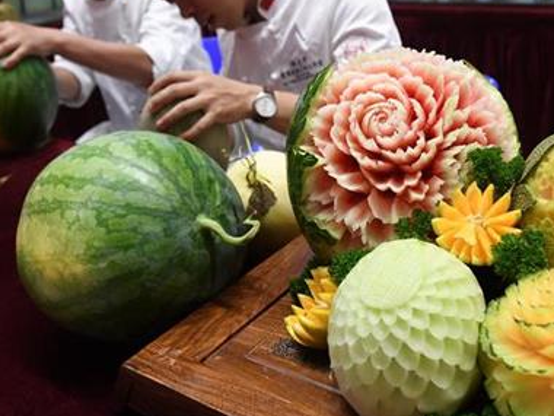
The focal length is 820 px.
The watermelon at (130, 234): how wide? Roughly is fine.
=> In reality, the watermelon at (130, 234) is 0.24 m wide.
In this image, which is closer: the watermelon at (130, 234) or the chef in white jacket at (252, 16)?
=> When the watermelon at (130, 234) and the chef in white jacket at (252, 16) are compared by distance to the camera, the closer is the watermelon.
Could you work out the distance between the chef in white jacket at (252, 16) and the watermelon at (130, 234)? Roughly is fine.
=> The watermelon at (130, 234) lies at a distance from the chef in white jacket at (252, 16) of about 0.90 m.
